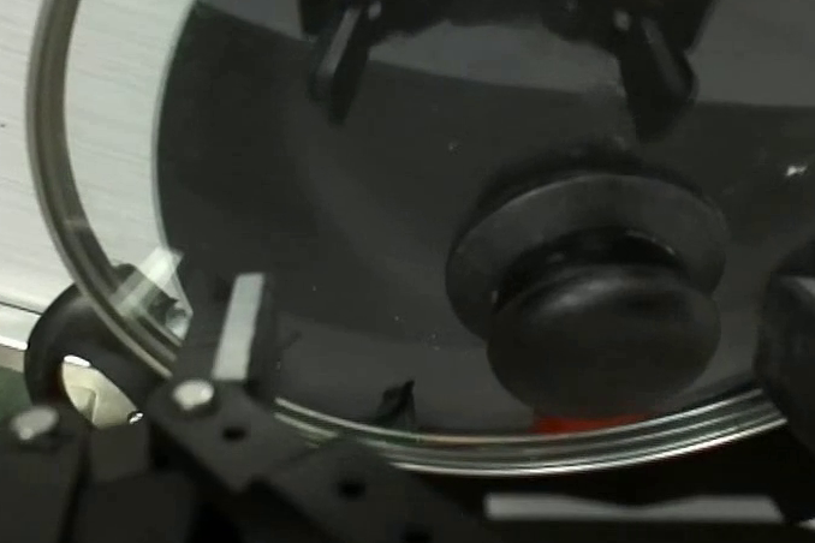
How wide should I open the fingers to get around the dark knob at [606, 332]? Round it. 0.04 metres wide.
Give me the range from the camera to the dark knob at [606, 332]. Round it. 0.17 metres from the camera.
